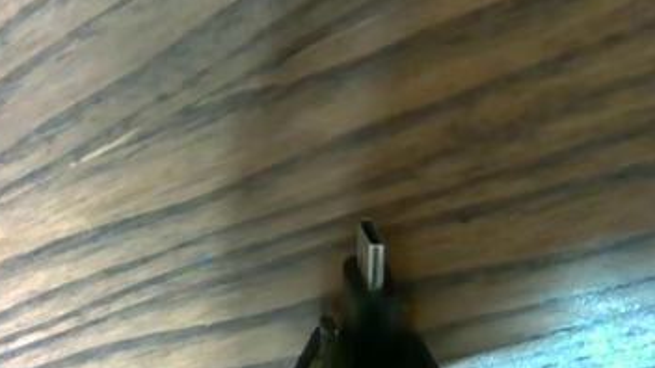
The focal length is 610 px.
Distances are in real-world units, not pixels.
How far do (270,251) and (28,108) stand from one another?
4.5 centimetres

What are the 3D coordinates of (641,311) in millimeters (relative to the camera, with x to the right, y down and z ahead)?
(46, 19, 85)

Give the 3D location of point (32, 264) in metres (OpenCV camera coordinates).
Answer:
(-0.052, 0.014, 0.113)

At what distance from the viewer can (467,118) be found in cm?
8.0

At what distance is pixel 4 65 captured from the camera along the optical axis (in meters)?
0.098

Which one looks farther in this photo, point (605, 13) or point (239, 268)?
point (239, 268)

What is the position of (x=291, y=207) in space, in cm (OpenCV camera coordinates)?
(-0.5, 0.3, 9.4)

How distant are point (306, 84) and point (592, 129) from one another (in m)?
0.040

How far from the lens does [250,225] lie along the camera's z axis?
0.097 metres

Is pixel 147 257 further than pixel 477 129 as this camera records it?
Yes

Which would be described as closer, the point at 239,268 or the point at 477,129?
the point at 477,129

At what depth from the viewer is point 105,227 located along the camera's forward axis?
0.105 m

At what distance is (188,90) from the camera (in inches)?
3.57

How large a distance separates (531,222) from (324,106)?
34 mm

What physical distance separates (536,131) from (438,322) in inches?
1.37

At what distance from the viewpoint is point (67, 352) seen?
0.120 metres

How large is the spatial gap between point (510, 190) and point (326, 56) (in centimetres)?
3.2

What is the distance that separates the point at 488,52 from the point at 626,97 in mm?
19

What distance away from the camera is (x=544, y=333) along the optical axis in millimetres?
91

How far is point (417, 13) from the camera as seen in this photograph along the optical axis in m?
0.077

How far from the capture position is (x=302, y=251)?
0.097 meters
